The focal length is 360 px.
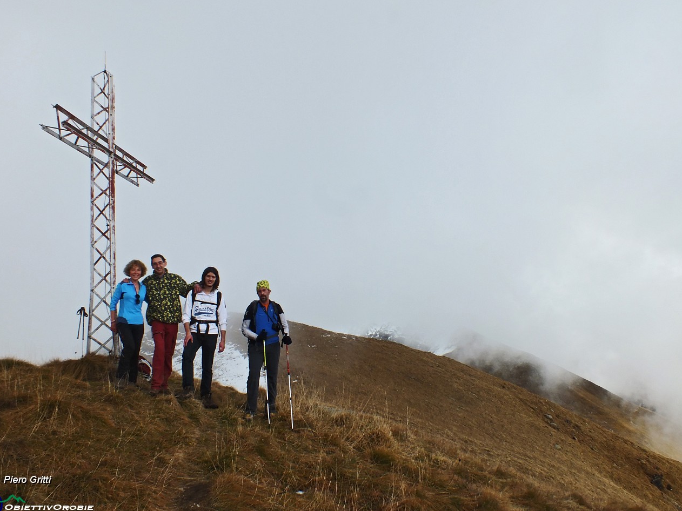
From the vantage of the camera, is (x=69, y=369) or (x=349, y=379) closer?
(x=69, y=369)

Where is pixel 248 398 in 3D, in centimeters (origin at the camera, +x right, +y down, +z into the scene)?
(-188, 292, 737)

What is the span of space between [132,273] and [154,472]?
4.17m

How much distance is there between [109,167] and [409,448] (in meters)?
10.4

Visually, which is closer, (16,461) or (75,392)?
(16,461)

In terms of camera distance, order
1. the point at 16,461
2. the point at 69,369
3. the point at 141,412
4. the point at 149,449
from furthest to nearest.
the point at 69,369 → the point at 141,412 → the point at 149,449 → the point at 16,461

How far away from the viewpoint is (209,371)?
25.7ft

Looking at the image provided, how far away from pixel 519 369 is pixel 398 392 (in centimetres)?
5245

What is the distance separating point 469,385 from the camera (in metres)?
26.6

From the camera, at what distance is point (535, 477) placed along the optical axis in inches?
459

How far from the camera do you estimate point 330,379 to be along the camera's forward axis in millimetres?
21595

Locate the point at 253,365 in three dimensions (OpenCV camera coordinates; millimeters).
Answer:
(-1761, 2225, 7242)

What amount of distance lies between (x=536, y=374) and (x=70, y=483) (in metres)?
70.6

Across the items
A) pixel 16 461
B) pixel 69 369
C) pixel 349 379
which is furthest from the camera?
pixel 349 379

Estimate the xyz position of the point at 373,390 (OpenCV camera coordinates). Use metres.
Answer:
(1.92, 8.03, 21.44)

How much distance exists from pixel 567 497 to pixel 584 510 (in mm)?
436

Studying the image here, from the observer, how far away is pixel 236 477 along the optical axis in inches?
187

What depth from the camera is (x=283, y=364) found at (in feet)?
73.7

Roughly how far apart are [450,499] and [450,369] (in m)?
25.1

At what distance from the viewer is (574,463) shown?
2070 centimetres

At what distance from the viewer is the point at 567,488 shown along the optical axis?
10885 mm

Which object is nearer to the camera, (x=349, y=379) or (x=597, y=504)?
(x=597, y=504)

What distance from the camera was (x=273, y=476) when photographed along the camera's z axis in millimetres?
5124
